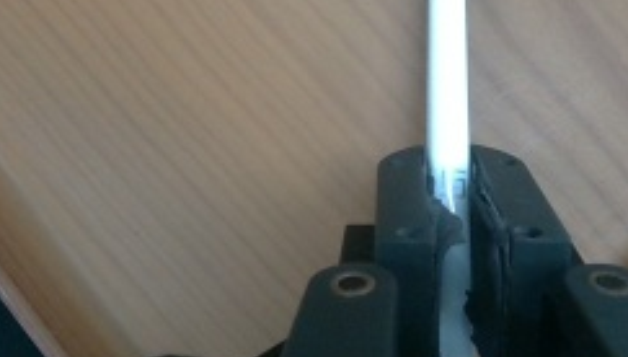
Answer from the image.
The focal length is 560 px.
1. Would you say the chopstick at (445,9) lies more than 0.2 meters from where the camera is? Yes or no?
No
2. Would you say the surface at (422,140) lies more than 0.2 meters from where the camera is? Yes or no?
No
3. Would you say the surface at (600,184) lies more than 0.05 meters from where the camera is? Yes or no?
Yes
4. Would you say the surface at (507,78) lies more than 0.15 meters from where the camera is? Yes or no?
No
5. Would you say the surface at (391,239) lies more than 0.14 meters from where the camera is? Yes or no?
No
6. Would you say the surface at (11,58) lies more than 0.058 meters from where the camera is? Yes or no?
Yes
